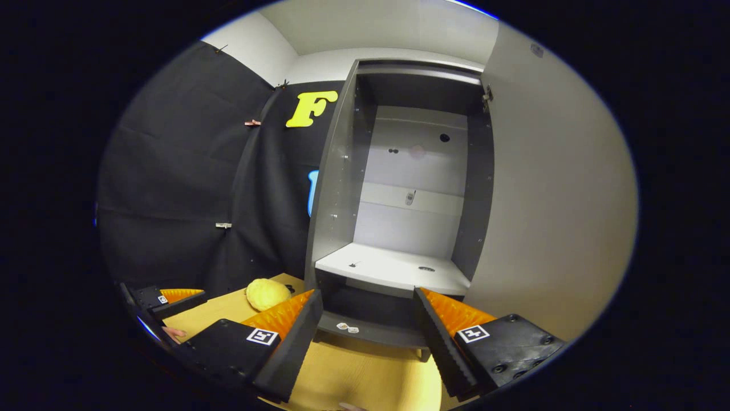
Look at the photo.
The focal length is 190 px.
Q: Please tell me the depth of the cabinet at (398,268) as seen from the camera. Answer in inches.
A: The camera is 15.9 in from the cabinet at (398,268).
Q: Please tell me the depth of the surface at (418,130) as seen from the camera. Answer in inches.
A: The camera is 22.0 in from the surface at (418,130).
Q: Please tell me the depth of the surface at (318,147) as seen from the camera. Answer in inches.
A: The camera is 30.1 in from the surface at (318,147).
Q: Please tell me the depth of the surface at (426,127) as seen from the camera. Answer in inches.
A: The camera is 21.8 in from the surface at (426,127).
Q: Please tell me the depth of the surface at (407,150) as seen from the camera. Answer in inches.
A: The camera is 22.3 in from the surface at (407,150).
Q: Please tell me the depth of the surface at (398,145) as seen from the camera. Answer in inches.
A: The camera is 22.6 in from the surface at (398,145).
